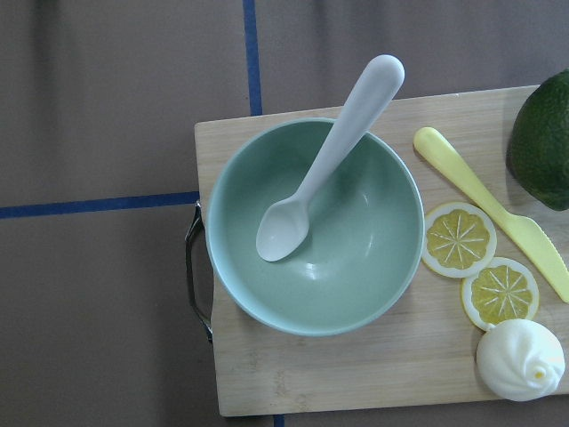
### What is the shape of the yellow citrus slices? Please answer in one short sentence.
The yellow citrus slices are round.

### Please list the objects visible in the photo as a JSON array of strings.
["pale green bowl", "white spoon", "yellow knife", "two lemon slices", "dark green rounded object", "white swirled object", "wooden board with a metal handle"]

### I need the actual distance from the bowl seen at (313,227) to the board seen at (356,383), not the on-screen one. I need it in cm.
13.0cm.

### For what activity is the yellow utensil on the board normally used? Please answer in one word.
Cutting

### Less than 20cm between the lens and the spot at pixel (246,402)? Yes or no?
No.

### Find the distance between the spot at pixel (294,245) and the spot at pixel (72,85). I need it in cm.
24.2cm.

